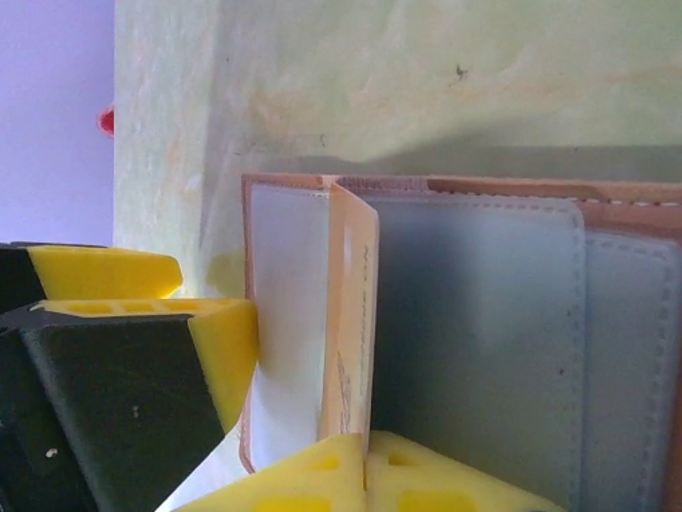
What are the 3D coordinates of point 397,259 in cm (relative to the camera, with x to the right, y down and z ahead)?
(1.1, 0.1, 10.0)

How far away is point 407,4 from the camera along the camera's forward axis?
0.106 m

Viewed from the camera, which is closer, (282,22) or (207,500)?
(207,500)

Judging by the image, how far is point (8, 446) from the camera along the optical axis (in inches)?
4.53

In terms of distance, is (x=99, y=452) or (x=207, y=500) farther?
(x=99, y=452)

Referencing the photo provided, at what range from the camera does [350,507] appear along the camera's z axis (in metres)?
0.066

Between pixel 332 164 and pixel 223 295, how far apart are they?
10.2 centimetres

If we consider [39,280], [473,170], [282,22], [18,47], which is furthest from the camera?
[18,47]

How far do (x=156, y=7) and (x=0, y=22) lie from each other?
293 millimetres

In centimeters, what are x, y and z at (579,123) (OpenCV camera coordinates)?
(3.4, -1.9, 7.3)

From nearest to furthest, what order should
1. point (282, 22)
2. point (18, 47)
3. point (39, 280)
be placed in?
point (282, 22)
point (39, 280)
point (18, 47)

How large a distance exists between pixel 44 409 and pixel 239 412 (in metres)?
0.050

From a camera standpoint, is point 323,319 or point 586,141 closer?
point 586,141

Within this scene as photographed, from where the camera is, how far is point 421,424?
9.6 cm

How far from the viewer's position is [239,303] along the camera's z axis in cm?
15.7

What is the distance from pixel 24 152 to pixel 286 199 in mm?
507

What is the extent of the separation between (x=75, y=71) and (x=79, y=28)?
0.043 meters

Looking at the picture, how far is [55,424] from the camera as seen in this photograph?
0.119 meters

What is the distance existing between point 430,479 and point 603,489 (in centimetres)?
2.3

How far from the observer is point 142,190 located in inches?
14.71

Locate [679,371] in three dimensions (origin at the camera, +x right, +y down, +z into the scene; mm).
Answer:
(39, 13, 59)

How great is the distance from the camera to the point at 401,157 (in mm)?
109

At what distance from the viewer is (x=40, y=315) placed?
0.123 meters
